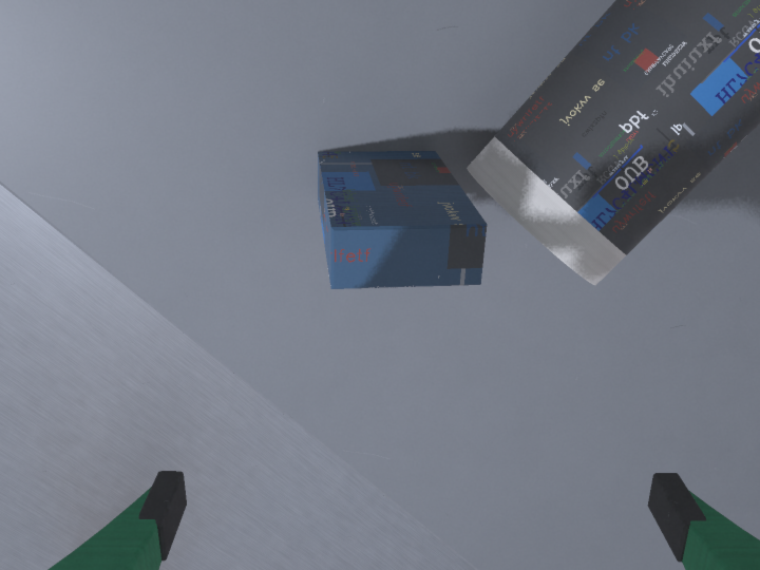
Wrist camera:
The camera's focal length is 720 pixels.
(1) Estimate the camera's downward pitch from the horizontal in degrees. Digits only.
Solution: 63
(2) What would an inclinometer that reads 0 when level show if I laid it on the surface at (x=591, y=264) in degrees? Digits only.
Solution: 20
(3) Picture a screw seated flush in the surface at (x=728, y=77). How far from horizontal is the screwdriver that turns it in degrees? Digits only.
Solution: 85
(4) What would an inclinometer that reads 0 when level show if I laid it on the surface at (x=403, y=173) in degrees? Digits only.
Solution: 90
